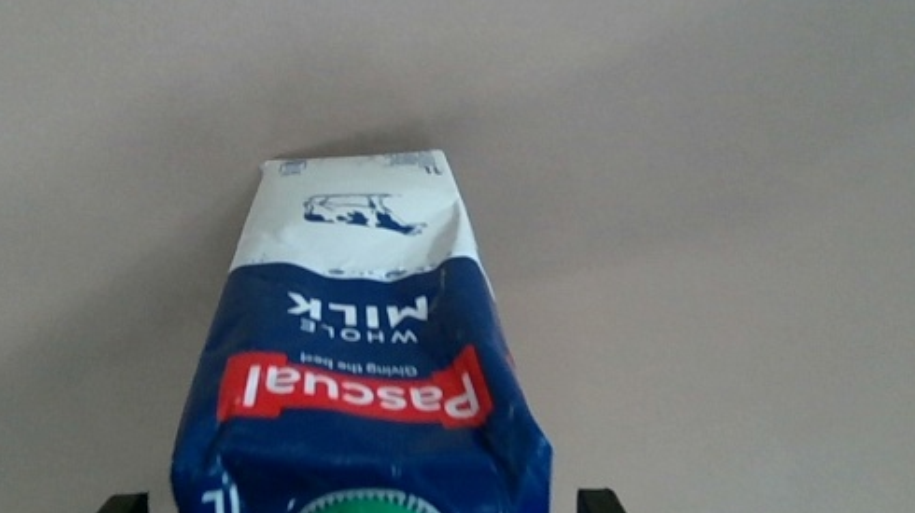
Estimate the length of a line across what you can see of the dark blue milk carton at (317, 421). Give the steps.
True size ≈ 6.8 cm
Endpoints: (182, 425), (531, 416)
Apparent size = √((531 − 182)² + (425 − 416)²) = 349 px
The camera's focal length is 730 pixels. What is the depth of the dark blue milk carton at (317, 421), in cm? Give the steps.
Distance = focal length × true size ÷ apparent size = 730 × 6.8 ÷ 349 = 14.2 cm
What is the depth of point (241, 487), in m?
0.132
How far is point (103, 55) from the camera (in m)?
0.279
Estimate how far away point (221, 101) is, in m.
0.290
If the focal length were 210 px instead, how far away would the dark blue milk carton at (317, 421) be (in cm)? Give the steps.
Distance = focal length × true size ÷ apparent size = 210 × 6.8 ÷ 349 = 4.1 cm
